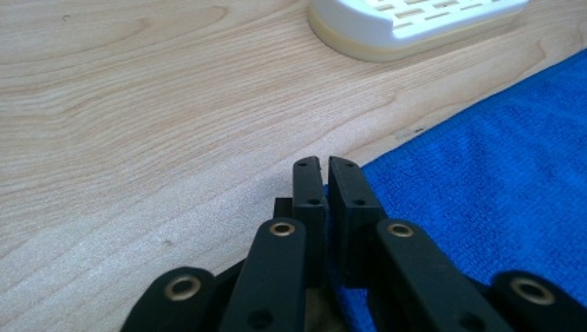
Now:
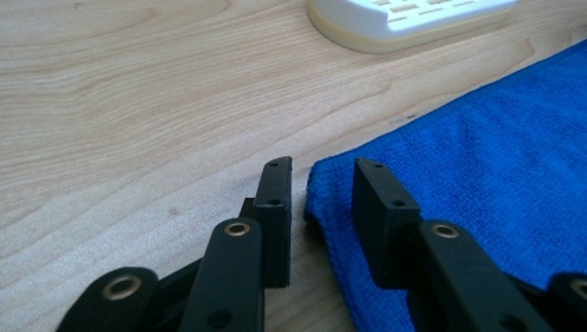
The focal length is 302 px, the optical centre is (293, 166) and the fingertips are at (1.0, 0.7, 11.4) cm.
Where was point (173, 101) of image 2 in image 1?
[167, 120]
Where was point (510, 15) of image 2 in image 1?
[519, 17]
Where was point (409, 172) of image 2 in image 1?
[416, 191]
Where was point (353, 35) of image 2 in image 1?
[356, 43]
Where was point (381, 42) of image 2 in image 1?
[385, 50]
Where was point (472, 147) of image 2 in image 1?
[484, 162]
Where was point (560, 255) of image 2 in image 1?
[580, 279]
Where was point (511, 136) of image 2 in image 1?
[525, 148]
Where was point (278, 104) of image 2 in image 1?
[279, 120]
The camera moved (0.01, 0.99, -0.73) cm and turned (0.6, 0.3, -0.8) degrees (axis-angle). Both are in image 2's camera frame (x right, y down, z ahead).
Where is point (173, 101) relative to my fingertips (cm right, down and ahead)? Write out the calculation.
Match in image 1: (167, 120)
Lens distortion: small
Without the rotation = (167, 120) rotated by (-0.6, -0.3, 0.8) degrees = (166, 121)
Disparity in y = 121 − 101 = 20 px
Pixels from centre = 121 − 166 = -45 px
Depth = (focal length × move down − pixels from centre × move ahead) ÷ disparity = (302 × 0.99 − (-45) × (-0.73)) ÷ 20 = (298.98 − 32.85) ÷ 20 = 266.13 ÷ 20 = 13.3 cm
Right of the camera = (x − centre x) × depth ÷ focal length = (173 − 293) × 13.3 ÷ 302 = -5.3 cm
Down from the camera = (y − centre y) × depth ÷ focal length = (101 − 166) × 13.3 ÷ 302 = -2.9 cm
Offset = (right, down, depth) − fingertips = (-5.3, -2.9, 13.3) − (1.0, 0.7, 11.4) = (-6.3, -3.6, 1.9) cm
Is that point where the fingertips would close? no
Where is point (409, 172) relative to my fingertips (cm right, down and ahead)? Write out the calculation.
Match in image 1: (416, 191)
Lens distortion: small
Without the rotation = (416, 191) rotated by (-0.6, -0.3, 0.8) degrees = (414, 196)
Disparity in y = 196 − 172 = 24 px
Pixels from centre = 196 − 166 = 30 px
Depth = (focal length × move down − pixels from centre × move ahead) ÷ disparity = (302 × 0.99 − 30 × (-0.73)) ÷ 24 = (298.98 − (-21.9)) ÷ 24 = 320.88 ÷ 24 = 13.4 cm
Right of the camera = (x − centre x) × depth ÷ focal length = (409 − 293) × 13.4 ÷ 302 = 5.1 cm
Down from the camera = (y − centre y) × depth ÷ focal length = (172 − 166) × 13.4 ÷ 302 = 0.3 cm
Offset = (right, down, depth) − fingertips = (5.1, 0.3, 13.4) − (1.0, 0.7, 11.4) = (4.1, -0.4, 2.0) cm
Is that point where the fingertips would close? no
